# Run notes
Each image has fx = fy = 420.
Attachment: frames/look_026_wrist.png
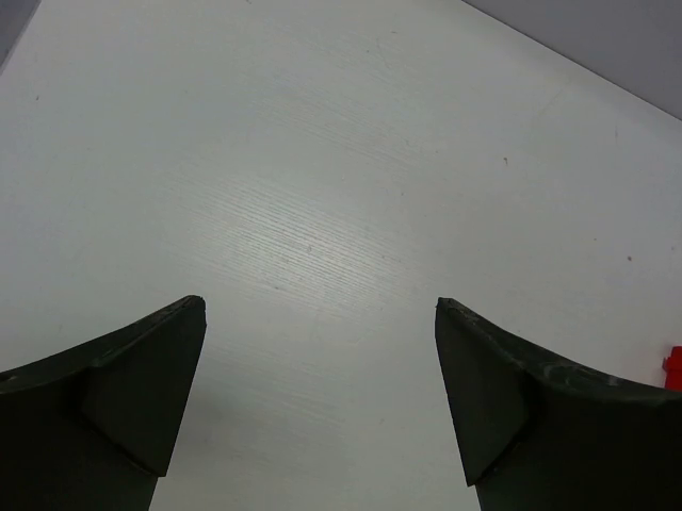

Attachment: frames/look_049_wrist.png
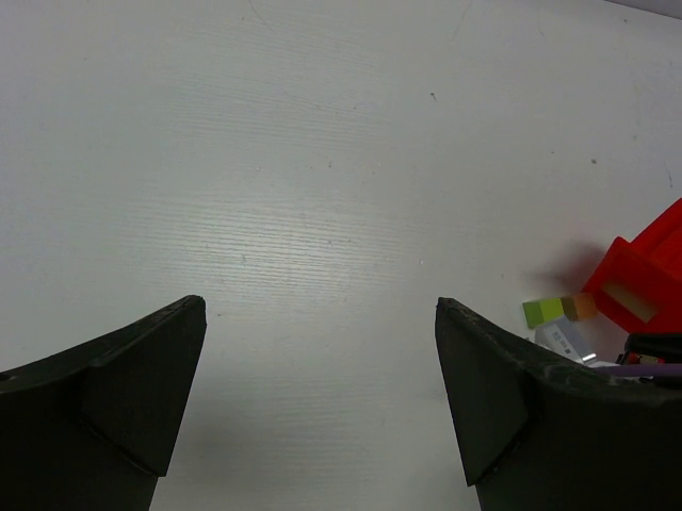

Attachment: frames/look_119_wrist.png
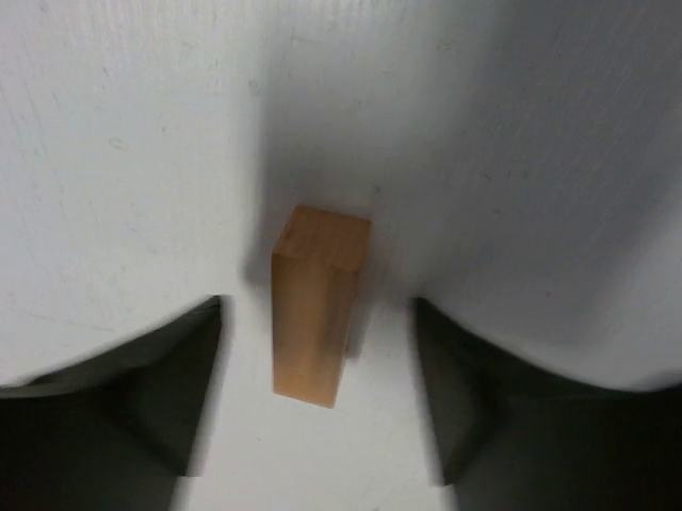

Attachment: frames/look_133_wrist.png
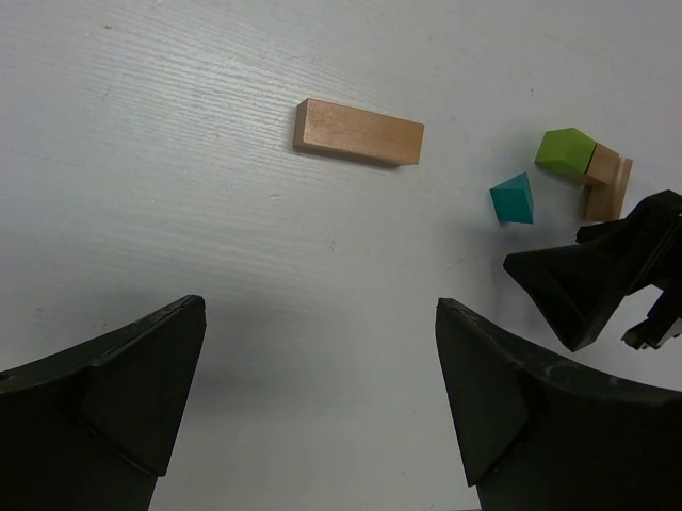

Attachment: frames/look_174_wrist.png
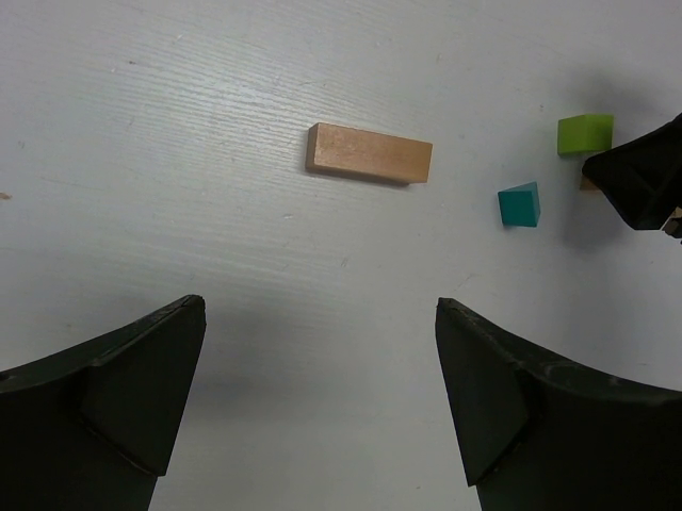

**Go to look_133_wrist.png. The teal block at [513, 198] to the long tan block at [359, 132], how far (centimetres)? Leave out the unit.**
12.5

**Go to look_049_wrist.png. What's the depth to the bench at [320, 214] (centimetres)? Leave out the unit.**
38.7

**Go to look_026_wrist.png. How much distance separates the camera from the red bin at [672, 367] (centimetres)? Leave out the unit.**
51.0

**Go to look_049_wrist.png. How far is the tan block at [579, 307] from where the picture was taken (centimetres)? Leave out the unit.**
42.4

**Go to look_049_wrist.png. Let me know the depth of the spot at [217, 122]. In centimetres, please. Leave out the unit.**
37.8

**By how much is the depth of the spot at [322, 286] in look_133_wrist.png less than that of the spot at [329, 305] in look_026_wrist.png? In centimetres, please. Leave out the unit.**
14.8

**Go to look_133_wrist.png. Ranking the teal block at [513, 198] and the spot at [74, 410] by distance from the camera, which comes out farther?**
teal block at [513, 198]

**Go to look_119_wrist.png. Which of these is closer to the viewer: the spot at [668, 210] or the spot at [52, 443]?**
spot at [52, 443]

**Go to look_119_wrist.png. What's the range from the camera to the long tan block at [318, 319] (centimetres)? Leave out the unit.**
13.1

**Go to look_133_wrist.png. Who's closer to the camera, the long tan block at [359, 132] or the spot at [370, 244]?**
long tan block at [359, 132]

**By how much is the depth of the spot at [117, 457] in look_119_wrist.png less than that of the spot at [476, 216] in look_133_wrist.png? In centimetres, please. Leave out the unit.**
23.3

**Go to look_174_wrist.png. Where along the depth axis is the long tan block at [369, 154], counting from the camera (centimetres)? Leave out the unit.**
25.2

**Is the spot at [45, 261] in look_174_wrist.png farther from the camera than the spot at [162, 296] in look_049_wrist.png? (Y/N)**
N

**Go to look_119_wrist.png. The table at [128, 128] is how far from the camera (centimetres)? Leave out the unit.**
13.2

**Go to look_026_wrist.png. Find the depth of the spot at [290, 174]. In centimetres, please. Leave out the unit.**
43.2

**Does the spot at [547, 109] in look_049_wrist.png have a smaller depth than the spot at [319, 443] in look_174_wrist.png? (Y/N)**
N

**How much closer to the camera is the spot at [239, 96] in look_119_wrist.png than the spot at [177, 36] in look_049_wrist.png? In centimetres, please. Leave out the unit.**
26.5

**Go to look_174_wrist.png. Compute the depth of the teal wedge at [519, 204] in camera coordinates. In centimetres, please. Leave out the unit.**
29.5

